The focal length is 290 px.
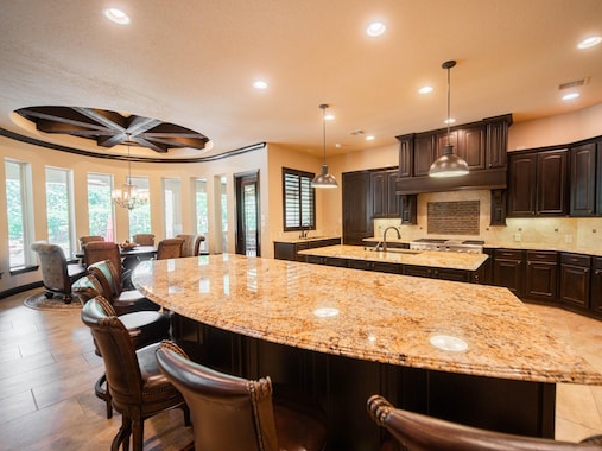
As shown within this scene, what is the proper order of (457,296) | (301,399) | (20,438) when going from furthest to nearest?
(20,438) → (457,296) → (301,399)

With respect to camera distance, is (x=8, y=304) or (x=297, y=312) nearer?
(x=297, y=312)

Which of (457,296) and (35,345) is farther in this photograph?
(35,345)

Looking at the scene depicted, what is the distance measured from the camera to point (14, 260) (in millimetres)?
5530

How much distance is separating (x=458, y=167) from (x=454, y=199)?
258 centimetres

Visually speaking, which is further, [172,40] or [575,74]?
[575,74]

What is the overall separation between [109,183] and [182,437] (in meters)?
6.89

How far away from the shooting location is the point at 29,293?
543cm

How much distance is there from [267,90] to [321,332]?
10.1ft

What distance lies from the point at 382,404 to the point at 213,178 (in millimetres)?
7220

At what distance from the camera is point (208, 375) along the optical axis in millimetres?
764

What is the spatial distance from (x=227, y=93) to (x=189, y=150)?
371 centimetres

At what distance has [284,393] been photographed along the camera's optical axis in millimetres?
1240

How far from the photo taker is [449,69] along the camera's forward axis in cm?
284

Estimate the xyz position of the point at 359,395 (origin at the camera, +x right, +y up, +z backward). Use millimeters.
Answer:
(268, -769, -1271)

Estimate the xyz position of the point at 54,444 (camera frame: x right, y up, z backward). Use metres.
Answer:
(-1.52, -1.36, -1.86)

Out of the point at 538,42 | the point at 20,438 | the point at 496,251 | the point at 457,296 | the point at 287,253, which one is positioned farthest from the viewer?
the point at 287,253

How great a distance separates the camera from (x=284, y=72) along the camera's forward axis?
297cm

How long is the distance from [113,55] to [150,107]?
1.29 m

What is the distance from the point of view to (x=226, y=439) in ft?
2.81

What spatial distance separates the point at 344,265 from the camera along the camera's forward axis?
12.1 ft

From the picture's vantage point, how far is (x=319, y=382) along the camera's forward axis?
139 centimetres

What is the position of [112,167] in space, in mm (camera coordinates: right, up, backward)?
(-4431, 1360, -7055)
